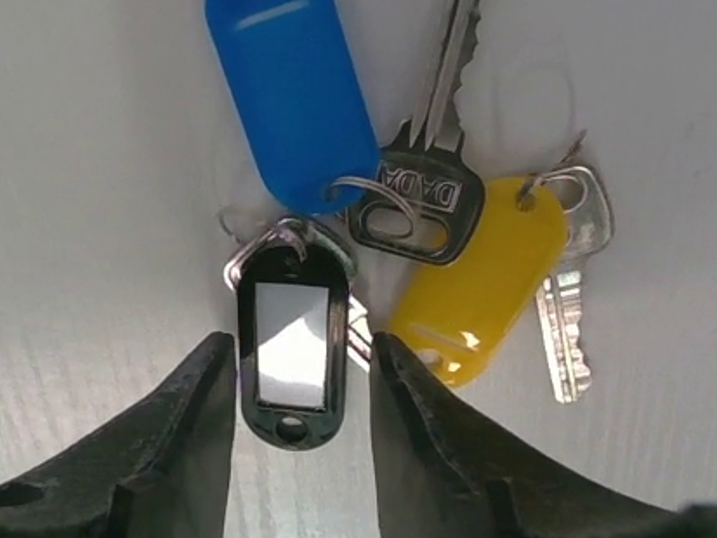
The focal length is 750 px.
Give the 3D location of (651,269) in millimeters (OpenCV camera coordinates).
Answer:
(58, 0, 153)

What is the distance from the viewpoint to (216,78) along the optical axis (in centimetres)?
13.4

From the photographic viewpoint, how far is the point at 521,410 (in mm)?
165

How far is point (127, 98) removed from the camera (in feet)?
0.443

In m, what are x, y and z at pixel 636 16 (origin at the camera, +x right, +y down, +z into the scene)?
(0.048, -0.044, 0.133)

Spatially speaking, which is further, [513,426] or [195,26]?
[513,426]

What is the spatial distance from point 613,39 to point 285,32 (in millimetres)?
58

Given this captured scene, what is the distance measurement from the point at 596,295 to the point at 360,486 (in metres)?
0.068

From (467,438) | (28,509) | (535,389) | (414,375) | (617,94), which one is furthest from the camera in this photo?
(535,389)

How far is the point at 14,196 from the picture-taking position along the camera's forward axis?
14.2 cm

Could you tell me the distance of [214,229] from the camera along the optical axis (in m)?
0.146

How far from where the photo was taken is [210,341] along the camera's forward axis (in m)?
0.134

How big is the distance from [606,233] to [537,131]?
0.084 feet

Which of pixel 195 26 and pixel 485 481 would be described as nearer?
pixel 485 481

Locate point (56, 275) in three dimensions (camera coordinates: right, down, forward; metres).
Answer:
(-0.062, 0.001, 0.149)

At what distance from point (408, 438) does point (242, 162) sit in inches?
2.75

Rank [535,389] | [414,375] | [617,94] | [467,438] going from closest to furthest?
[467,438] < [414,375] < [617,94] < [535,389]

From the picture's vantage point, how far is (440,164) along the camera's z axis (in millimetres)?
139

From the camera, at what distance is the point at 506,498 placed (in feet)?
0.234

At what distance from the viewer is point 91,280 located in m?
0.150

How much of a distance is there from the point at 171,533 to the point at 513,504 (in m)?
0.031

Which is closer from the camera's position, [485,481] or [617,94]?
[485,481]

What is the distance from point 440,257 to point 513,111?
0.030 meters
